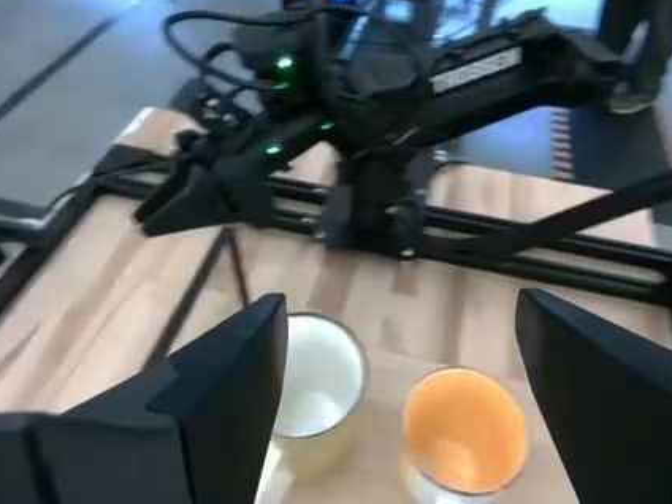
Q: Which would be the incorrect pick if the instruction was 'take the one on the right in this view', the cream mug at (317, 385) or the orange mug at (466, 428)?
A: The cream mug.
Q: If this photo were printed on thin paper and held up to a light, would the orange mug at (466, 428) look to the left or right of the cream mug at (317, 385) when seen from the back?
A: Left.
